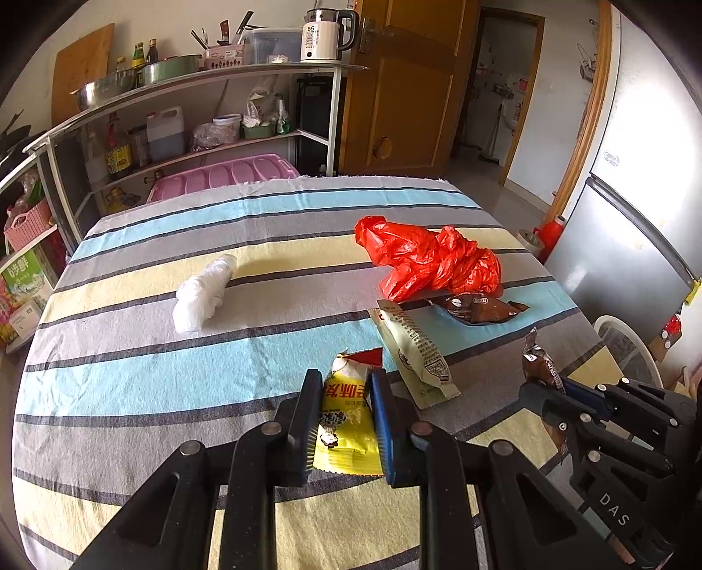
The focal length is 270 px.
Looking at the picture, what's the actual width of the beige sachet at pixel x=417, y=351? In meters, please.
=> 0.027 meters.
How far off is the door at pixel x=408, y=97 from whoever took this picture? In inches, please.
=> 39.2 inches.
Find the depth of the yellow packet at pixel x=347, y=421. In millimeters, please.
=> 102 millimeters.
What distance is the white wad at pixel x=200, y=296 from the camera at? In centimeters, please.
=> 15.8 centimeters.
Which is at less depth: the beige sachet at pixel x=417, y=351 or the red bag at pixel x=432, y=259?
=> The beige sachet.
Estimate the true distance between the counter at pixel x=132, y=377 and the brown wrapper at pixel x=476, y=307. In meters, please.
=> 0.255 meters.
